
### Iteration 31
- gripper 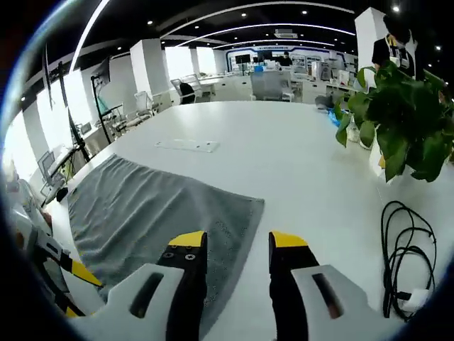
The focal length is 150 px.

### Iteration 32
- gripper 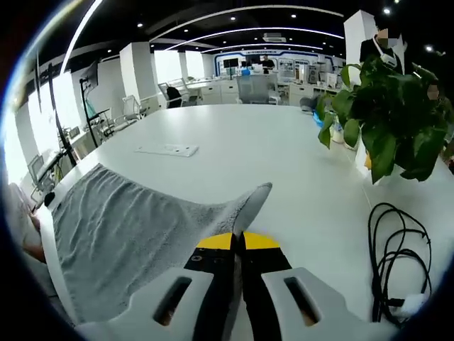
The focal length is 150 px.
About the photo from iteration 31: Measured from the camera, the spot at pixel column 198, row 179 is 0.33m away.
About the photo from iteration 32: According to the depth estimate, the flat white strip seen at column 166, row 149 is 0.46m from the camera.
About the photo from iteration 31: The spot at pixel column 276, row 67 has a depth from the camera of 2.49m.
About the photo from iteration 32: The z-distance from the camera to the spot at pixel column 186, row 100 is 2.43m.
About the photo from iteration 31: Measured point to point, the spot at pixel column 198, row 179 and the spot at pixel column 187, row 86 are 2.59m apart.
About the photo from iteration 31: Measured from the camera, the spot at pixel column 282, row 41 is 4.60m away.
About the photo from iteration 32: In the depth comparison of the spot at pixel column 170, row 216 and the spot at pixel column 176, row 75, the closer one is the spot at pixel column 170, row 216.
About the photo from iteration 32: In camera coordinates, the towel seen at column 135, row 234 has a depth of 0.21m.
